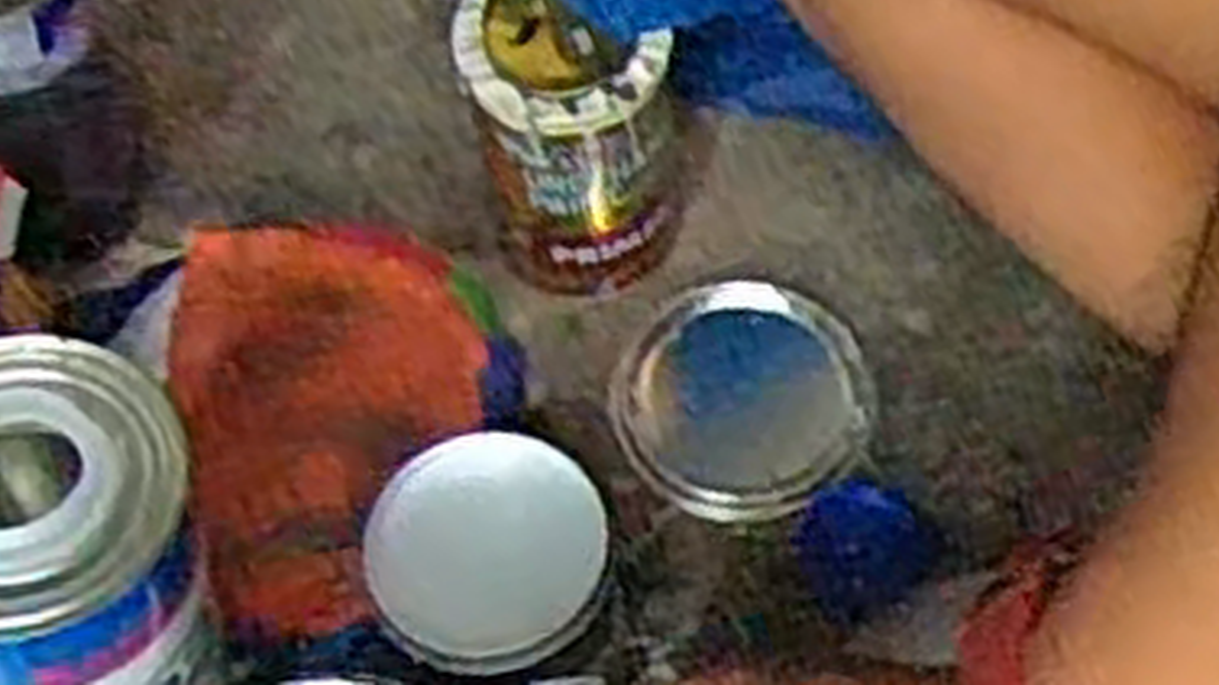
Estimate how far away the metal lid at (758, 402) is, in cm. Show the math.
Edges: (607, 402), (879, 402)
Actual size ≈ 10.3 cm
Size in the image = 879 − 607 = 272 px
Focal length ≈ 1930 px
Distance from the camera = focal length × actual size / size in the image = 1930 × 10.3 / 272 = 73.1 cm
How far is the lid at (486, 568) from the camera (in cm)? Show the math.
Edges: (361, 551), (610, 551)
Actual size ≈ 7.9 cm
Size in the image = 610 − 361 = 249 px
Distance from the camera = focal length × actual size / size in the image = 1930 × 7.9 / 249 = 61.2 cm
